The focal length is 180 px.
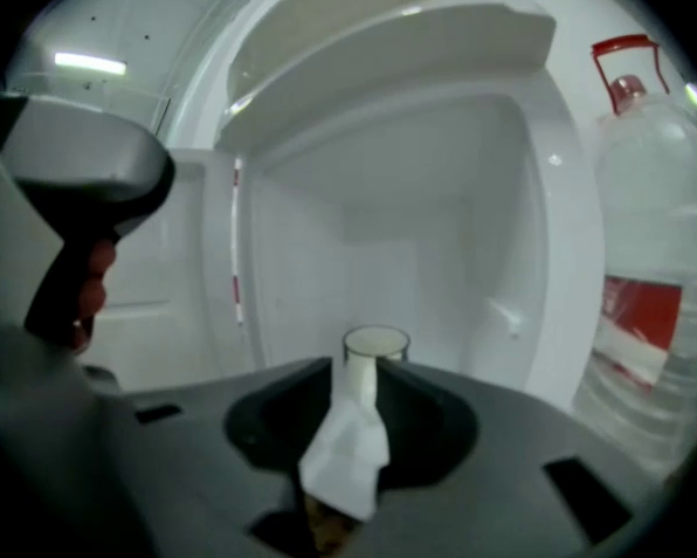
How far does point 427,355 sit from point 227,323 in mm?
278

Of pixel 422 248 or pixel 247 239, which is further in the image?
pixel 422 248

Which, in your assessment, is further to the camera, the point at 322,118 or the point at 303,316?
the point at 303,316

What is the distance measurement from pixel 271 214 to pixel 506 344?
1.106 ft

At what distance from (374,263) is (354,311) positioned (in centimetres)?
9.2

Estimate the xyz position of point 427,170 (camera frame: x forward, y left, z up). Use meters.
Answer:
(0.157, -0.083, 0.114)

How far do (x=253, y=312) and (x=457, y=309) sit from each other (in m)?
0.259

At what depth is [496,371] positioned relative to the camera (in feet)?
0.621

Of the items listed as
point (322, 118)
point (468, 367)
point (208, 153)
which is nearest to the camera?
point (322, 118)

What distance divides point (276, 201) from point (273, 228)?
0.106 ft

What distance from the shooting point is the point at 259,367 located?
0.186 meters

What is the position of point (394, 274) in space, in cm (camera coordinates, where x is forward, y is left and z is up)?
(26.1, -7.0, 0.7)

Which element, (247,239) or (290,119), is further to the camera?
(247,239)

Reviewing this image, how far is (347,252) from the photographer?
0.297 metres

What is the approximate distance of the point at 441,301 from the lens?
0.755ft

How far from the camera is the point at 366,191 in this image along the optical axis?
220mm

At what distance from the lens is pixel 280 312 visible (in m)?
0.198

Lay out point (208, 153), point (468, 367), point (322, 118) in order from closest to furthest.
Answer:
point (322, 118)
point (208, 153)
point (468, 367)

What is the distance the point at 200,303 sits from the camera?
17.1cm

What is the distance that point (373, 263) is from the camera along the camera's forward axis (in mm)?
276

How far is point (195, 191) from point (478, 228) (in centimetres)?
34.4

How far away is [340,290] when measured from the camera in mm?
296

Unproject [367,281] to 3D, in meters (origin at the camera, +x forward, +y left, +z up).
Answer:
(0.285, -0.032, -0.004)
